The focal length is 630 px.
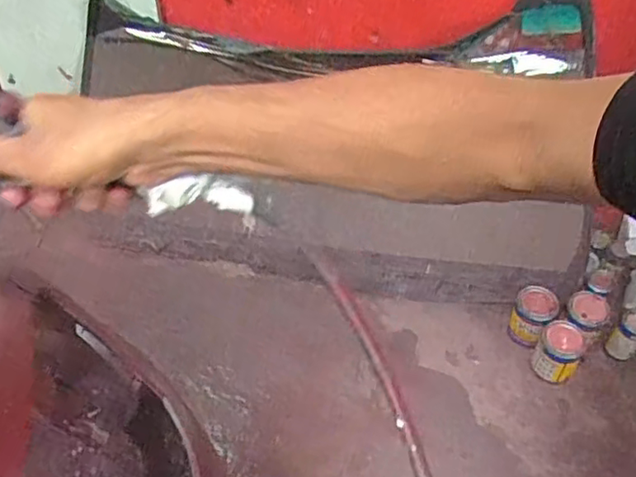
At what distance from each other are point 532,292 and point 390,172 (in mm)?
1165

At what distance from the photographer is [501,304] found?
1582mm

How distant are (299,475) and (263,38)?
109.4 centimetres

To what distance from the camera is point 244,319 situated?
62.75 inches

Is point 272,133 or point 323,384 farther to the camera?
point 323,384

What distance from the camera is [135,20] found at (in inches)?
55.44

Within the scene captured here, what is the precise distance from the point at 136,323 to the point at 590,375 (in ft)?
3.596

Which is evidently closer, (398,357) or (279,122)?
(279,122)

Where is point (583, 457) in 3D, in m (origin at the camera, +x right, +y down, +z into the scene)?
(0.582, 0.480, 1.357)

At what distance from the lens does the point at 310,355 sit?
1.518 meters

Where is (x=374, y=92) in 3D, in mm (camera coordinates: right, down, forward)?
(34, -87, 373)

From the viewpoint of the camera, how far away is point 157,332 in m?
1.555

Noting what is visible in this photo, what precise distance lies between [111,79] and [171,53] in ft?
0.493

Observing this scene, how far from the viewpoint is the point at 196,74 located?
1.520 m

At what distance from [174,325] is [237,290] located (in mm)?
179

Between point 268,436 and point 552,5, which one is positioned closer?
point 552,5

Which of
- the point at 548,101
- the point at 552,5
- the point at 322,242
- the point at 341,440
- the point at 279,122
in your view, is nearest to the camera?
the point at 548,101

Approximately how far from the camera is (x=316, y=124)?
0.384 meters

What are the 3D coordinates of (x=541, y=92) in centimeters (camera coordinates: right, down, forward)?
(12.6, -8.2, 35.3)

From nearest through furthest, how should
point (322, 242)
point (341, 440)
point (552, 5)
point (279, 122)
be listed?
point (279, 122) < point (552, 5) < point (341, 440) < point (322, 242)

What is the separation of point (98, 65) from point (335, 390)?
36.60 inches

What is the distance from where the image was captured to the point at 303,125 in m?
0.387

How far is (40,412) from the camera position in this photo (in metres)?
0.808
